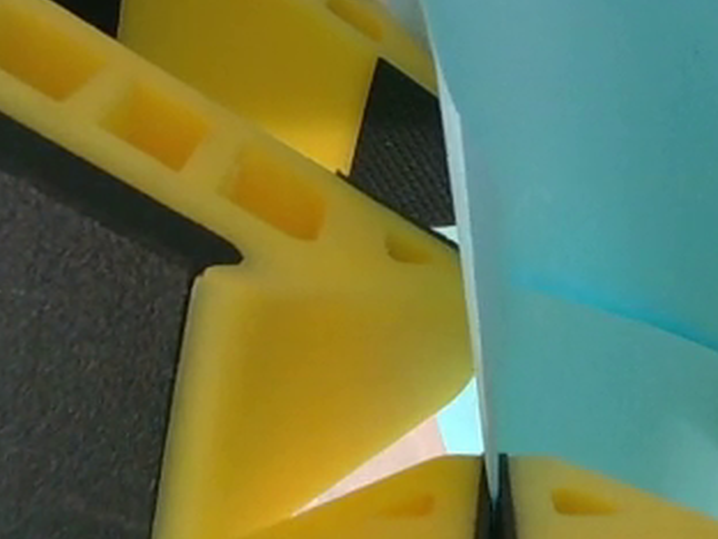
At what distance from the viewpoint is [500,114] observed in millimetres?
123

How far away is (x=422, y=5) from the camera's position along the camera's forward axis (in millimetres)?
136

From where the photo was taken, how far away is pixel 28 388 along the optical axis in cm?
7.5

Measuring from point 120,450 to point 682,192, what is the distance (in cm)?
6.5

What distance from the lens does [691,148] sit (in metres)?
0.099

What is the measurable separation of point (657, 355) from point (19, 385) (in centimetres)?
6.9

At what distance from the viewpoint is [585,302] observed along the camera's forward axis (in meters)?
0.114

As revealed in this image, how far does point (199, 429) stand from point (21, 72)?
0.034 meters

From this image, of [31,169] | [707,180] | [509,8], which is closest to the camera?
[31,169]

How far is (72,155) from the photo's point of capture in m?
0.071

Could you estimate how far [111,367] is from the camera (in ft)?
0.243

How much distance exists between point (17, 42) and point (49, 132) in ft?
0.046

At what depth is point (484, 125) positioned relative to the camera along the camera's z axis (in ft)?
0.410

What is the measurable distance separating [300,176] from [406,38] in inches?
2.28

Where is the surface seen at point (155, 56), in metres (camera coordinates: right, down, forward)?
(-0.029, -0.030, 0.130)

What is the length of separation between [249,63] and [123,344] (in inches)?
2.59

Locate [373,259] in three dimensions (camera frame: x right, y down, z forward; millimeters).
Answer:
(2, -1, 87)

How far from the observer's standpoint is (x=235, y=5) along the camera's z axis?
12.5cm

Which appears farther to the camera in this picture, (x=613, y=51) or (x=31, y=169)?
(x=613, y=51)

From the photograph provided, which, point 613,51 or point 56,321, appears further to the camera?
point 613,51

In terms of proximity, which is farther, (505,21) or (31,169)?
(505,21)

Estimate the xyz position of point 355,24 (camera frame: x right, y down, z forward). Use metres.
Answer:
(0.000, -0.037, 0.134)

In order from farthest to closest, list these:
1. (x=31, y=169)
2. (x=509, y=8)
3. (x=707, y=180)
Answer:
(x=509, y=8), (x=707, y=180), (x=31, y=169)
